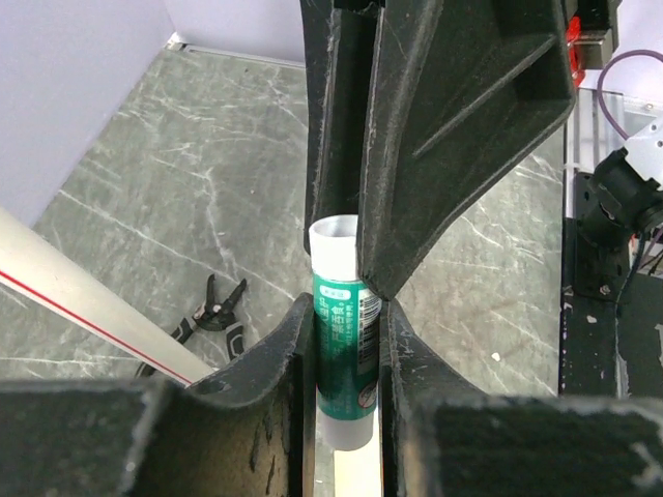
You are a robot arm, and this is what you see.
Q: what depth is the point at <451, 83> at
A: 108 mm
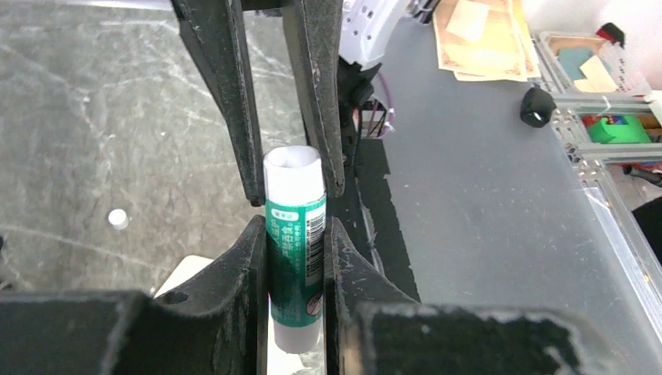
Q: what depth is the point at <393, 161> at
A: 644 mm
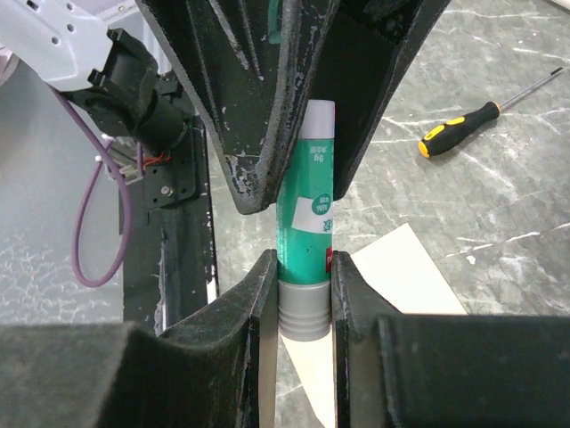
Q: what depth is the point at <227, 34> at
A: 103 mm
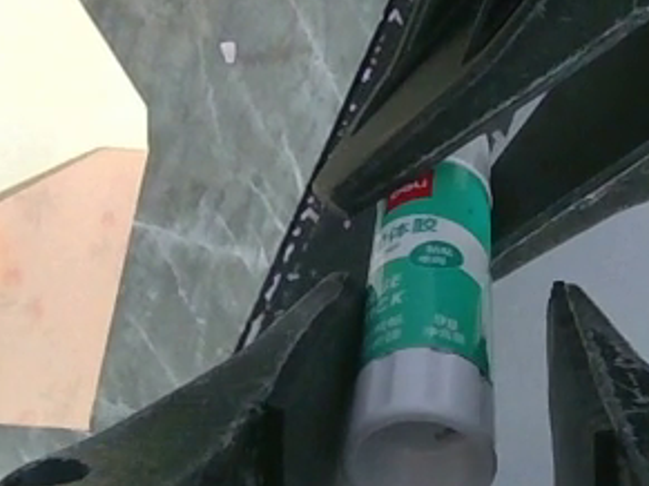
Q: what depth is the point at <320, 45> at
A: 480 mm
